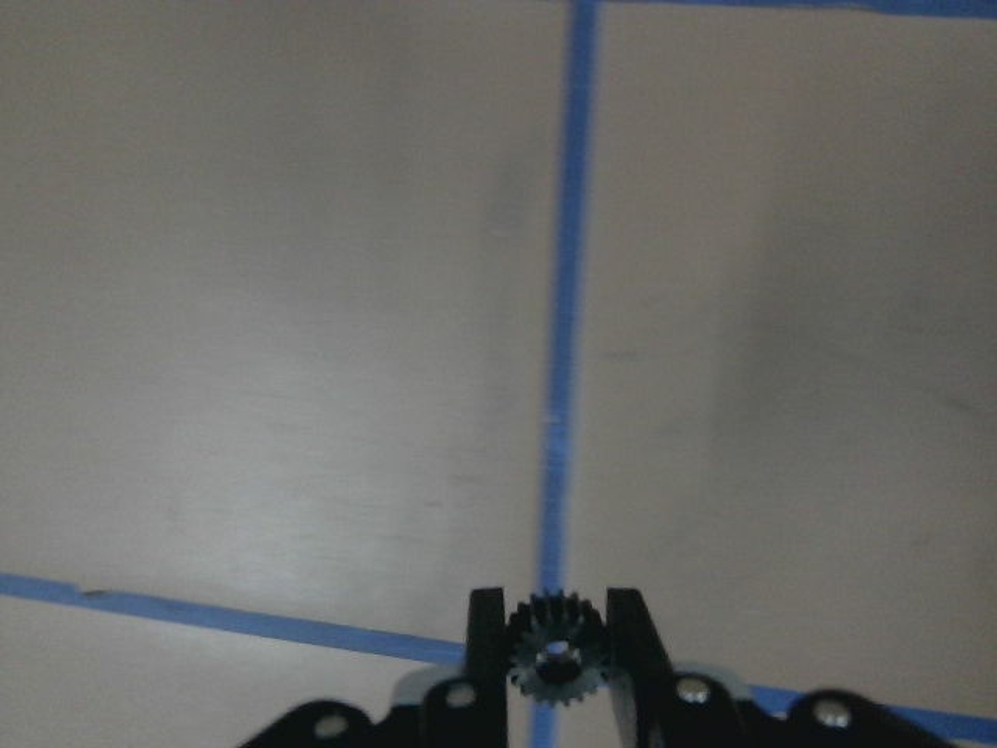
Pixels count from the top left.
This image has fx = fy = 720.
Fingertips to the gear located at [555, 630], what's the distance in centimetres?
~1.0 centimetres
